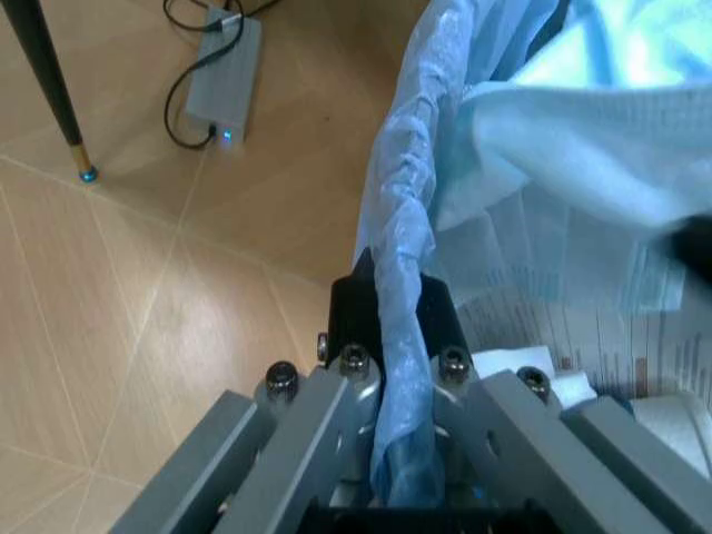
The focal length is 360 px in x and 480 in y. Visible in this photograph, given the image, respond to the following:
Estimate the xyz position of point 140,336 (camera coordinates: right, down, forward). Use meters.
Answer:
(-0.435, 0.096, 0.732)

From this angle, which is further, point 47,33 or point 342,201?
point 342,201

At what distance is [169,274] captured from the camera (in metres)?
0.772

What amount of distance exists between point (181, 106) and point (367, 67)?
50.2cm

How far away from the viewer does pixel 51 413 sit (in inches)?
26.25

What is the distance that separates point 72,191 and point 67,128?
0.475 ft

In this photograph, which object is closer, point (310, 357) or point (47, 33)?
point (47, 33)

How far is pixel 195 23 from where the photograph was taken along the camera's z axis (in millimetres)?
917

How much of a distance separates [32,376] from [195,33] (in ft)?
2.229

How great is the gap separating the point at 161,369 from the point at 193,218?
0.255m

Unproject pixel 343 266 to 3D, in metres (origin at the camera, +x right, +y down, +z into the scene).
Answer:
(-0.024, -0.012, 0.862)

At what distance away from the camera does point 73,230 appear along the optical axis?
2.440 ft

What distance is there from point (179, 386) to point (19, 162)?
0.490 m

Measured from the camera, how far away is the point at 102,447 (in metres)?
0.676

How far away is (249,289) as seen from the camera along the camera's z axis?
2.642 feet

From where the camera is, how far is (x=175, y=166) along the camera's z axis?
2.709ft

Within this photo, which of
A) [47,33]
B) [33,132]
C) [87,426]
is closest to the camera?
[47,33]

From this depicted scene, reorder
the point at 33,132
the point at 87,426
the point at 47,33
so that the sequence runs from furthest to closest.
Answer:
1. the point at 33,132
2. the point at 87,426
3. the point at 47,33

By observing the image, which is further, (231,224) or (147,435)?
(231,224)

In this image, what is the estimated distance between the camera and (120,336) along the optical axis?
0.723 m

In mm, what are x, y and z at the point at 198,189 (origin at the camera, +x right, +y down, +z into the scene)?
(-357, -145, 828)

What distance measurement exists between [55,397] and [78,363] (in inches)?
2.22

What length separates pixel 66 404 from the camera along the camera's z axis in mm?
676
